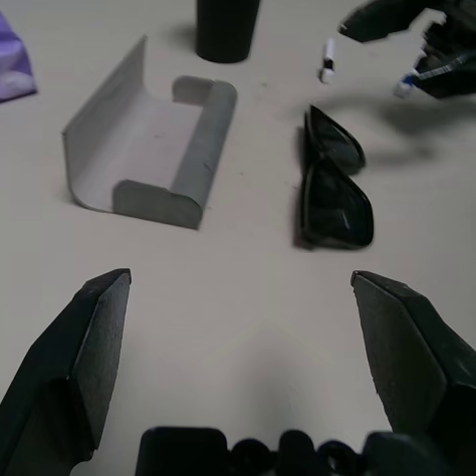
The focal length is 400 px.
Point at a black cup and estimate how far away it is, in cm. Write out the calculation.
Location: (226, 18)
Edges: (197, 28), (253, 29)
Size in the image = √((253 - 197)² + (29 - 28)²) = 56 px
True size ≈ 5.7 cm
Distance = focal length × true size / size in the image = 400 × 5.7 / 56 = 40.7 cm
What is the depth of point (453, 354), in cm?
7.9
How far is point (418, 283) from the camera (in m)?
0.225
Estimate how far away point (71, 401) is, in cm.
7.5
